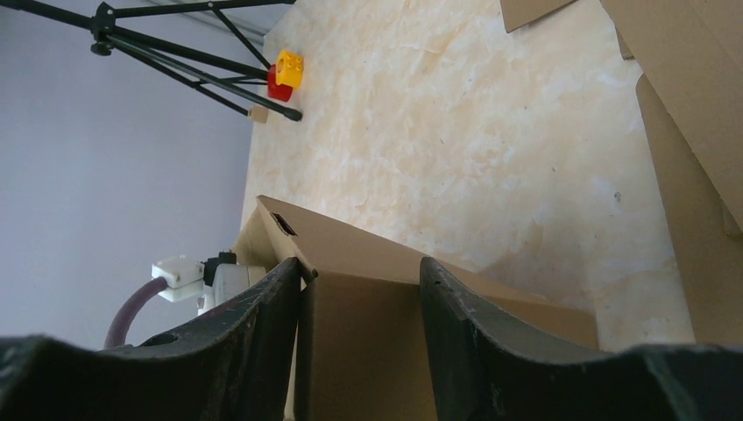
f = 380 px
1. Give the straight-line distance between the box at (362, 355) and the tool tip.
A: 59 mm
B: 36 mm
B
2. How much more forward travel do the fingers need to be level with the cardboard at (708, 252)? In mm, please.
19 mm
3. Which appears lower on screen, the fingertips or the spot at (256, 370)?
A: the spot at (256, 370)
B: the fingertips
A
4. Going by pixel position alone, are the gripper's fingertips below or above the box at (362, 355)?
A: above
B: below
A
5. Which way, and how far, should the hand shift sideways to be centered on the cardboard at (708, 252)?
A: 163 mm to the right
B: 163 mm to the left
A
